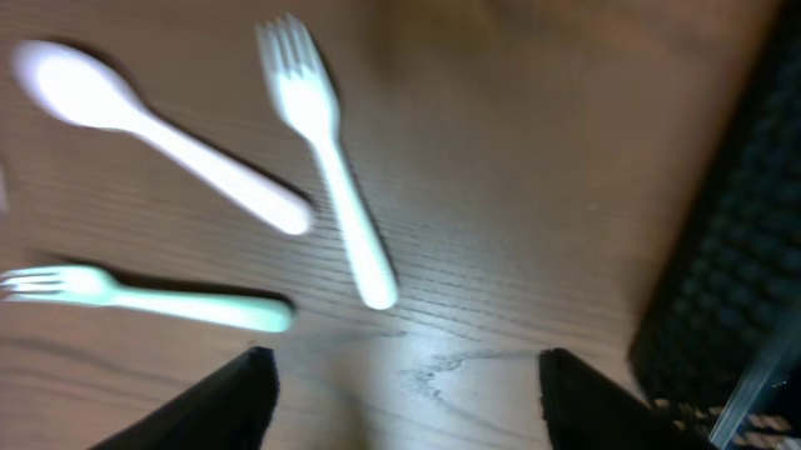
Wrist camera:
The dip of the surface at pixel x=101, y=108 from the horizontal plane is 1 degree.
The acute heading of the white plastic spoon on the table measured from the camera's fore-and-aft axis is 63 degrees.
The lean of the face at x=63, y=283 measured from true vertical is 85 degrees.
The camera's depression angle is 70 degrees.
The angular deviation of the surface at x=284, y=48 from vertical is 83 degrees.
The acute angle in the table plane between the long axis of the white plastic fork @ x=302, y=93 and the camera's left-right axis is 69 degrees.
